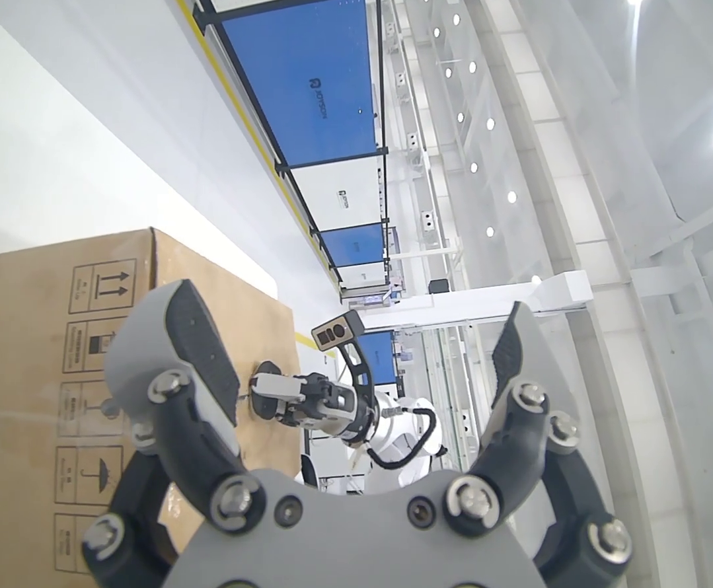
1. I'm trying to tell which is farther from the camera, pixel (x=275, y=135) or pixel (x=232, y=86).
pixel (x=275, y=135)
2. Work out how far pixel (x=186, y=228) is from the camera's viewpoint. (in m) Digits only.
0.51
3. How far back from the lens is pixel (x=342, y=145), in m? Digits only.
2.98
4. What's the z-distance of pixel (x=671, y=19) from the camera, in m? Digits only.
3.11
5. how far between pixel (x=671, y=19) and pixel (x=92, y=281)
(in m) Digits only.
5.81
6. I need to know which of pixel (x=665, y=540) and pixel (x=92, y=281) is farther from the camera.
pixel (x=665, y=540)
